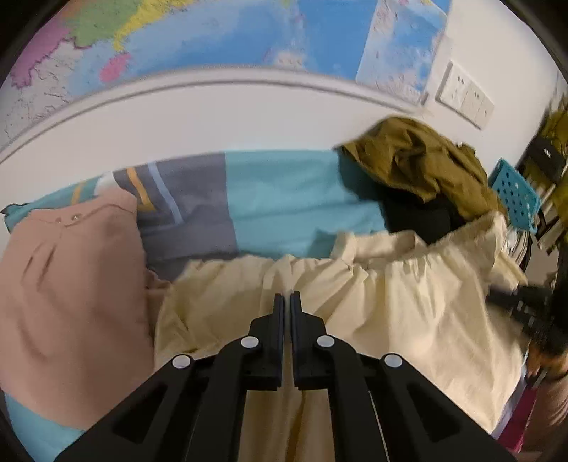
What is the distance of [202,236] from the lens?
0.791 ft

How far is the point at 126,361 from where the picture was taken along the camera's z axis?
4.33 inches

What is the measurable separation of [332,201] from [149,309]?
0.889 feet

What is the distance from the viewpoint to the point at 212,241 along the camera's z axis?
0.240 metres

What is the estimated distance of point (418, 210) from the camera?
0.254 metres

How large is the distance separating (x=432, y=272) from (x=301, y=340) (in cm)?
17.7

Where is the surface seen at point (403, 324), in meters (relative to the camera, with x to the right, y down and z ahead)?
(0.096, 0.066, 0.147)

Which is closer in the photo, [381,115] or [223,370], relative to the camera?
[223,370]

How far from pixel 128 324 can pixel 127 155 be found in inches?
8.05

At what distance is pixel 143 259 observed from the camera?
171mm

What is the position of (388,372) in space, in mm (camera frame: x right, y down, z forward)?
(37, 46, 61)

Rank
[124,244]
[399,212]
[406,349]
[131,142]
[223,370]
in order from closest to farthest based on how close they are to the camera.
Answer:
[223,370] < [406,349] < [124,244] < [131,142] < [399,212]

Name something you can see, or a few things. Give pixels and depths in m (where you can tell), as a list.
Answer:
- olive garment (419,160): 0.239 m
- blue perforated basket (514,195)
- large cream garment (408,305): 0.157 m
- map (248,36)
- pink garment (71,284)

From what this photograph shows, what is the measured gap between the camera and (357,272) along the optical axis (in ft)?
0.528

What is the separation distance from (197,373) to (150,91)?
0.837 ft

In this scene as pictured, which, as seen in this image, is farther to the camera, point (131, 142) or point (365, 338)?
point (131, 142)

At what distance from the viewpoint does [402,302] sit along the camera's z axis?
15.6cm

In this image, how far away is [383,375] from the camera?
0.062m
